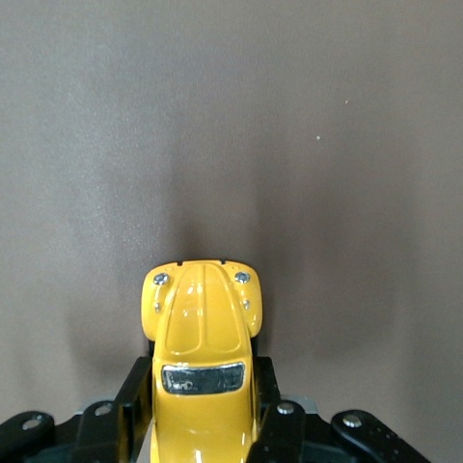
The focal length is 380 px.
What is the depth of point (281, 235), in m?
0.160
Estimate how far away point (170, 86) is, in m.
0.148
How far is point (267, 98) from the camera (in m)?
0.152
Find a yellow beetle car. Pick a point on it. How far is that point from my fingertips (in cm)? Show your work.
Where the fingertips would meet: pixel (203, 377), depth ≈ 16.4 cm
Yellow beetle car: pixel (201, 313), depth ≈ 13.2 cm
Forward = object depth − fingertip depth = 13.2 − 16.4 = -3.2 cm
Right of the fingertips ≈ 0.1 cm
Down from the fingertips ≈ -3.5 cm
Distance = √(forward² + right² + down²) = √((-3.2)² + 0.1² + (-3.5)²) = 4.7 cm
